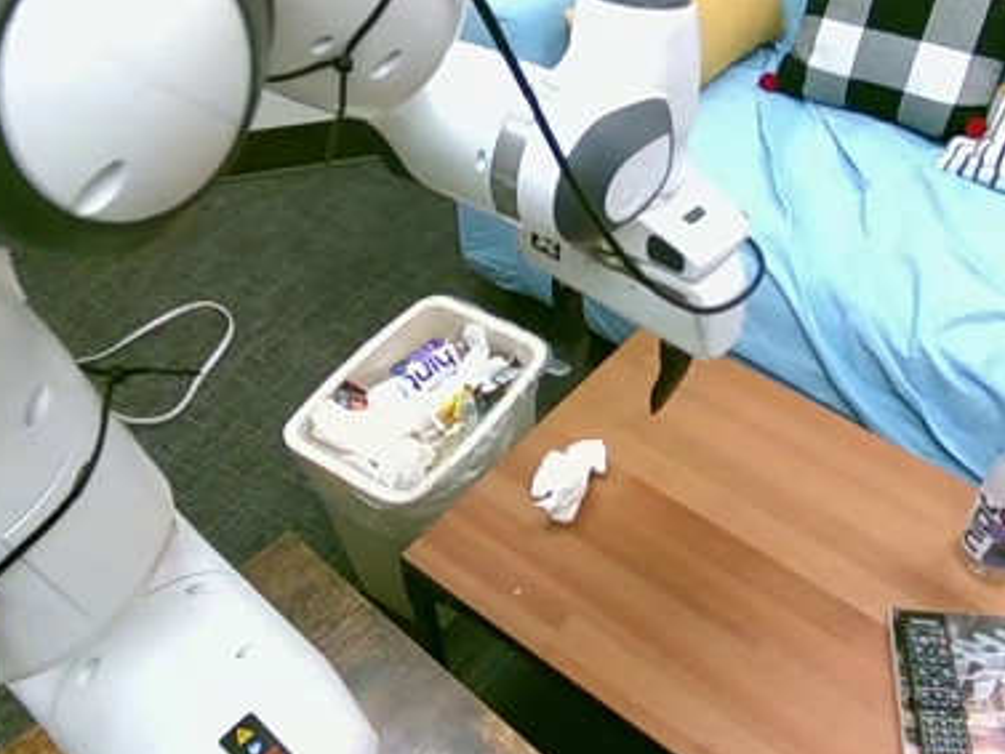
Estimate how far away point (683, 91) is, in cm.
66.1
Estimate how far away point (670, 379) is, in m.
0.818
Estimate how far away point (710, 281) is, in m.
0.719
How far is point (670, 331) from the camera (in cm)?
77.3
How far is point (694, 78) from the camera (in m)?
0.666
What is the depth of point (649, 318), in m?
0.782
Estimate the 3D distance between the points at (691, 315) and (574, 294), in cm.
12.9
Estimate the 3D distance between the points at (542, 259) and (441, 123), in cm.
22.2
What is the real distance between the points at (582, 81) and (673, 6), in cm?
7.6
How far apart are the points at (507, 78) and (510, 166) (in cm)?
5.6
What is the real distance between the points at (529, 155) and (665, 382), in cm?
27.6
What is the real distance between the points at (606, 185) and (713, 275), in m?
0.146
